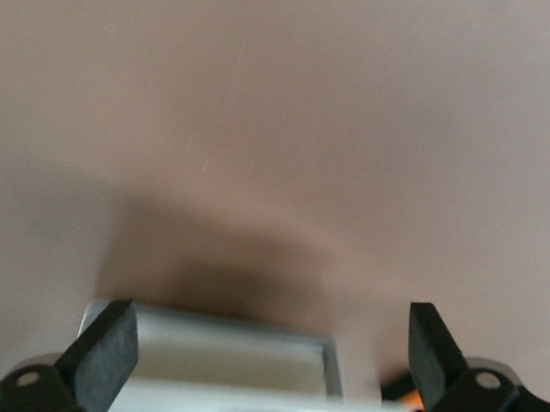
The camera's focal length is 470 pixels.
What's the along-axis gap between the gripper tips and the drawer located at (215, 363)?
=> 0.352m
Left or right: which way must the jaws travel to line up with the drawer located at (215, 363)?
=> left
